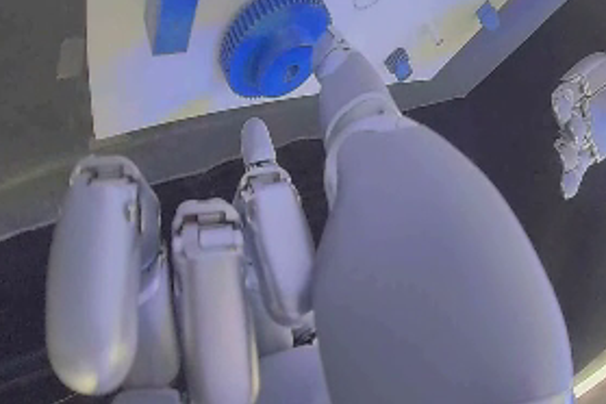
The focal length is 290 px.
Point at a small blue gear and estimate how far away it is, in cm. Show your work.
Location: (266, 51)
Endpoints: (242, 9), (308, 75)
Apparent size = √((308 − 242)² + (75 − 9)²) = 93 px
Actual size ≈ 4.1 cm
Distance = focal length × actual size / apparent size = 290 × 4.1 / 93 = 12.8 cm
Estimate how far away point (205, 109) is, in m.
0.16
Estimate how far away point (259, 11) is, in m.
0.12
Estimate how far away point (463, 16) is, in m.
0.28
